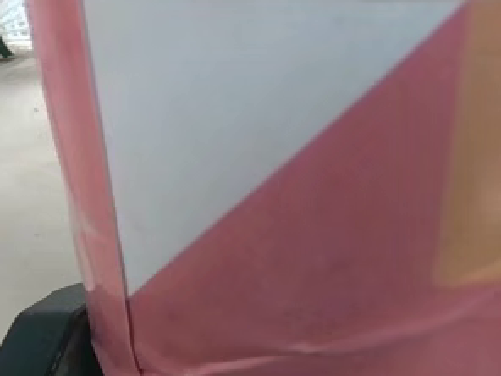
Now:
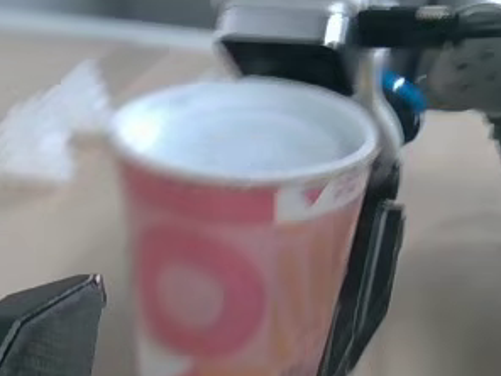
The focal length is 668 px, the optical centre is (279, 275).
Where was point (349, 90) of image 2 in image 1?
out of view
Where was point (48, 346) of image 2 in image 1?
on the gripper
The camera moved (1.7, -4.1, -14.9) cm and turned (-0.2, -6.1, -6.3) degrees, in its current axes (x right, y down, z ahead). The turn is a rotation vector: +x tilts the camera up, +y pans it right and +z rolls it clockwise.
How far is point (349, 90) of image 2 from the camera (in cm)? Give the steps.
In image 1: out of view, so can't triangulate
Estimated depth: about 22.5 cm
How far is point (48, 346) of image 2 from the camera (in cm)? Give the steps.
In image 1: it moves with the camera, so can't triangulate
Estimated depth: about 7.7 cm
